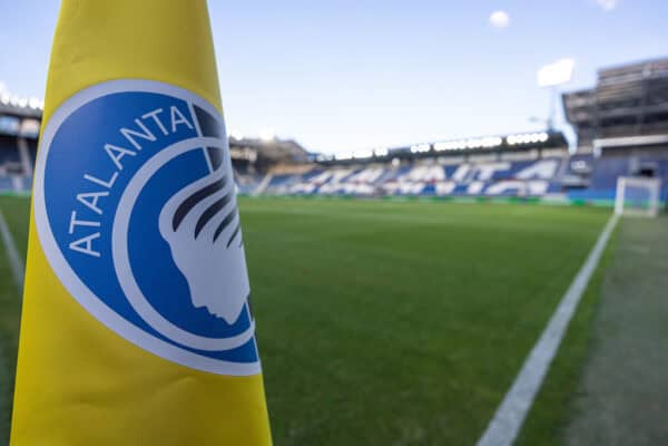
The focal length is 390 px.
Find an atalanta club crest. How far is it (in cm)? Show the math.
Position in the image: (149, 221)
Edges: (91, 87), (214, 372)
Span in pixels = sqrt((214 - 91)**2 + (372 - 87)**2) = 310 px
Actual span ~ 21.5 cm
Depth = focal length * actual span / span in pixels = 390 * 21.5 / 310 = 27.0 cm
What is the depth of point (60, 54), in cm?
28.5
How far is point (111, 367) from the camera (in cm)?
25.9
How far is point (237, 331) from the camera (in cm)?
30.2
